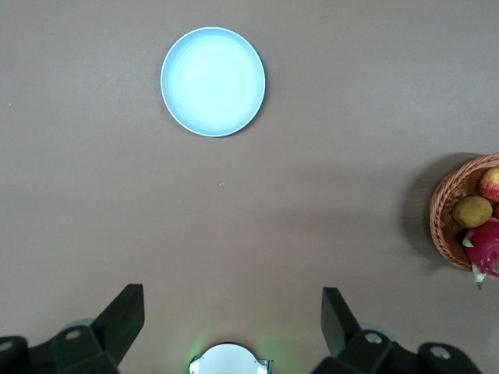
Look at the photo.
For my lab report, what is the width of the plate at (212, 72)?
19.8 cm wide.
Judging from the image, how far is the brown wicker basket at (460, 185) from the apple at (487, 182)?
That's roughly 4.5 cm.
